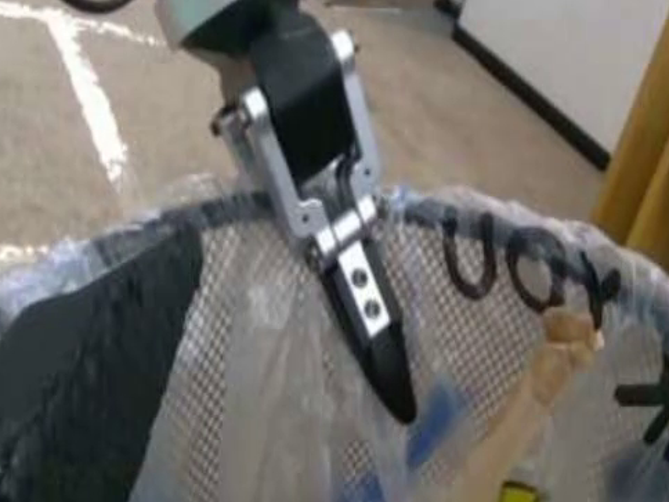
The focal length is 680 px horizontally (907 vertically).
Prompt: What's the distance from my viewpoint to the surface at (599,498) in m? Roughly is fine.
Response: 0.24 metres.

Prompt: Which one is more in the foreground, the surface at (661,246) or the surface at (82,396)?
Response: The surface at (82,396).

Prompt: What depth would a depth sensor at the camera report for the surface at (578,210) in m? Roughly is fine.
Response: 1.54 metres.

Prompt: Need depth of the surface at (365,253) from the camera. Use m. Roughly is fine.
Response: 0.25 metres.

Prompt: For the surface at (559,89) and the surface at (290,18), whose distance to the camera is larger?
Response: The surface at (559,89).

